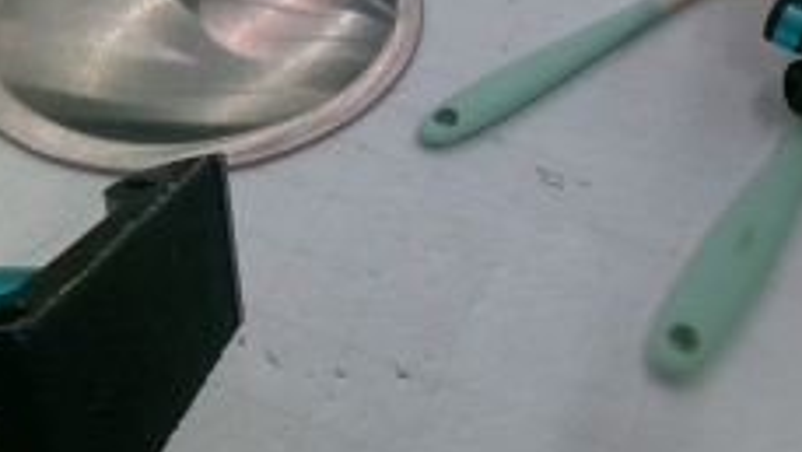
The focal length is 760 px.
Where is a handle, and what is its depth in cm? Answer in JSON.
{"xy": [726, 268], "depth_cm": 20.9}
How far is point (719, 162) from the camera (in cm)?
23.7
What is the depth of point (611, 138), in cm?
23.8
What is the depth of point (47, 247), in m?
0.192
